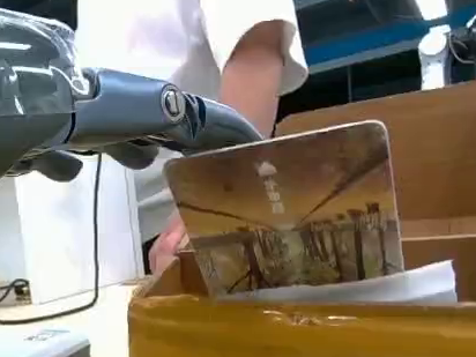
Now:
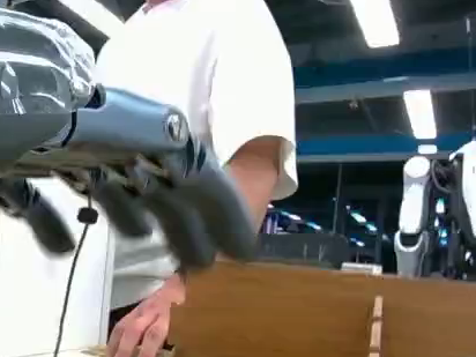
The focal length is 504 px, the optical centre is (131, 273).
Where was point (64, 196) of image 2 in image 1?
hidden
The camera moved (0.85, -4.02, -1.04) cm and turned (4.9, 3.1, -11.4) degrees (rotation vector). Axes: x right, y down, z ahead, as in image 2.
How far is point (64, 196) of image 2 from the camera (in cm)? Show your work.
Same point in image 1: hidden, so can't triangulate
Depth by eye ~ 64.5 cm
